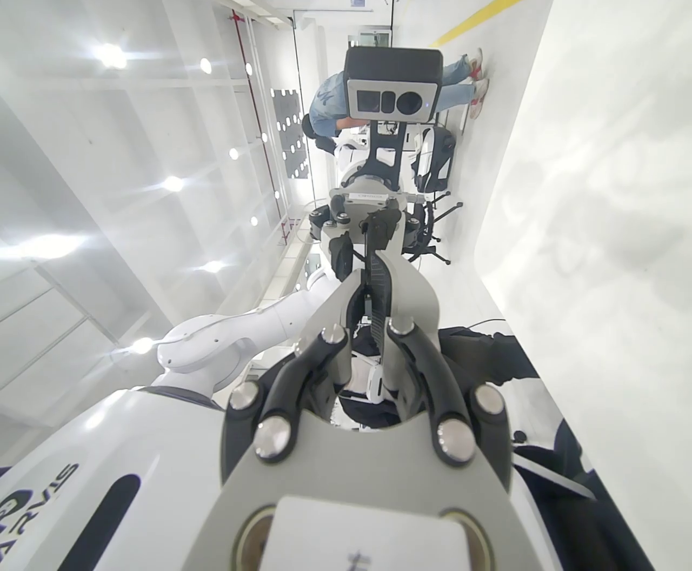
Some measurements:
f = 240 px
Input: Can you estimate how far the surface at column 108, row 305 is from the surface at column 271, row 64 in cm?
Output: 570
Input: What's the distance to the surface at column 85, row 374 from the camera position in cm?
Output: 294
Input: Can you tell how far the surface at column 139, row 345 is from the camera in cm?
Output: 349
Input: how far away is the surface at column 271, row 64 from the camera in this shot
Measure in cm.
Output: 544
Input: what's the gap in depth from the surface at column 125, row 77 to the surface at column 274, row 73
Measure in cm.
Output: 243
Input: What's the 3D distance the surface at column 85, row 374 to the surface at column 125, row 77 in cm?
Output: 377
Input: How much greater is the camera distance to the surface at column 108, row 305 than to the surface at column 543, row 342 in cm?
Output: 275
Input: Please give distance of the surface at column 543, row 342 from the surface at column 139, row 345. Measure in cm.
Output: 484
